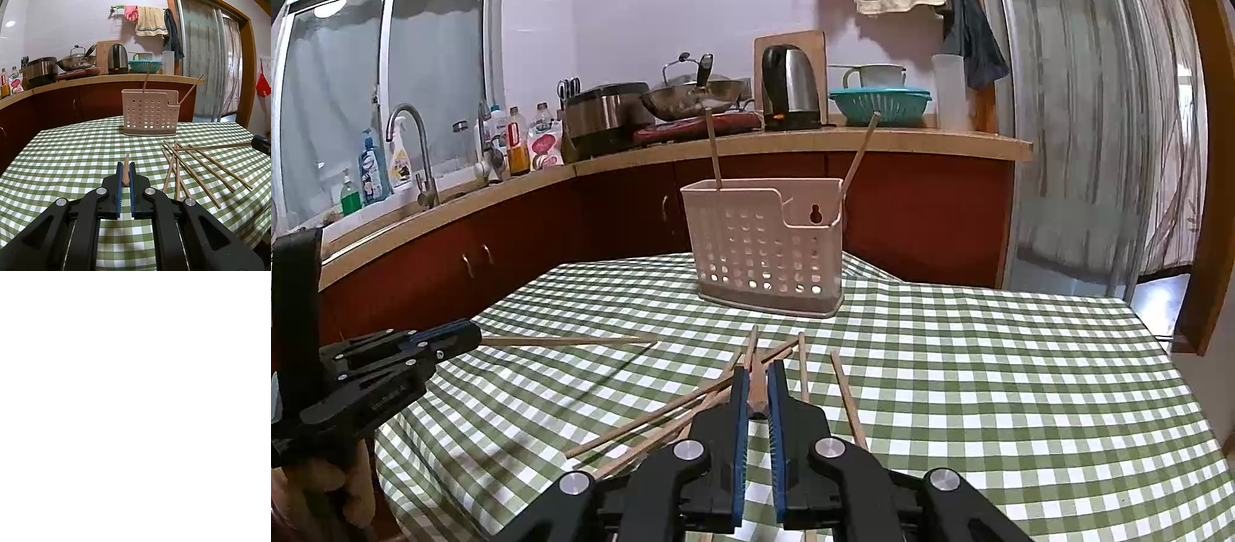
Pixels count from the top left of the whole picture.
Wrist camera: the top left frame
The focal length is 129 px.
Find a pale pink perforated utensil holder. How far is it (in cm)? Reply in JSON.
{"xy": [150, 114], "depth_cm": 38.7}
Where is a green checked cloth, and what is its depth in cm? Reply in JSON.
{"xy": [76, 158], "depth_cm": 32.5}
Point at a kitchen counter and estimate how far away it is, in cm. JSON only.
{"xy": [105, 78], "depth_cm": 65.7}
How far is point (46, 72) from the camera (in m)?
0.761
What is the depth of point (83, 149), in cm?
36.5
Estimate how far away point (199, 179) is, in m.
0.233
